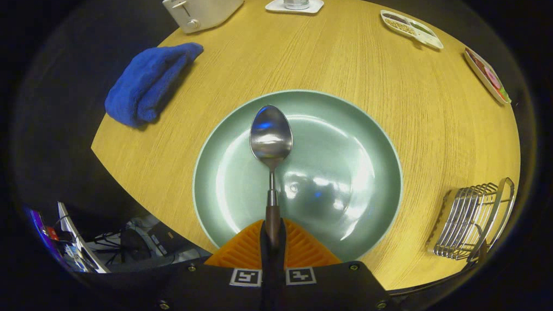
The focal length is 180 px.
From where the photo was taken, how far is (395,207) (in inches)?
5.09

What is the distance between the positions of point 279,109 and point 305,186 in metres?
0.09

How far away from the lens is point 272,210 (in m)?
0.13

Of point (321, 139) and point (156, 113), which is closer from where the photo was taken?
point (321, 139)

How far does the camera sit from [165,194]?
0.595 ft

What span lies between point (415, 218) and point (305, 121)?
0.18 m

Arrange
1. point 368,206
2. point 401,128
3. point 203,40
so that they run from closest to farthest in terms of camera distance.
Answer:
point 368,206, point 401,128, point 203,40

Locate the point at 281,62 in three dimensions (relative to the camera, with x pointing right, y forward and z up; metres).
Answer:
(0.007, 0.222, 0.154)

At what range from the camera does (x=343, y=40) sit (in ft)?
0.74

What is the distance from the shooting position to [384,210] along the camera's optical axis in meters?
0.14

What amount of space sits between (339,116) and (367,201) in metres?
0.10

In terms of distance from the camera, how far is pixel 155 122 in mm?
212

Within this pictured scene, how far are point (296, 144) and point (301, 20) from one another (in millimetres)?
317

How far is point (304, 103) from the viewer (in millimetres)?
174

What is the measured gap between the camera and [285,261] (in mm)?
82

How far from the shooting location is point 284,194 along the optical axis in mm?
165

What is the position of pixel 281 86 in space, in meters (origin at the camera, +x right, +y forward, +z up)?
(0.006, 0.211, 0.101)

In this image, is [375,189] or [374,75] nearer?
[375,189]

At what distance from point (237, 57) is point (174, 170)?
21.4 centimetres

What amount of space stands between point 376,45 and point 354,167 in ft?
0.86

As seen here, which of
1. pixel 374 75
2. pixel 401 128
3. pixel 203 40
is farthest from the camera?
pixel 203 40

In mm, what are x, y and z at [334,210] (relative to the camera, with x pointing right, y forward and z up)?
(56, 157, -62)

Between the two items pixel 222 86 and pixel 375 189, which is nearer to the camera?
pixel 375 189
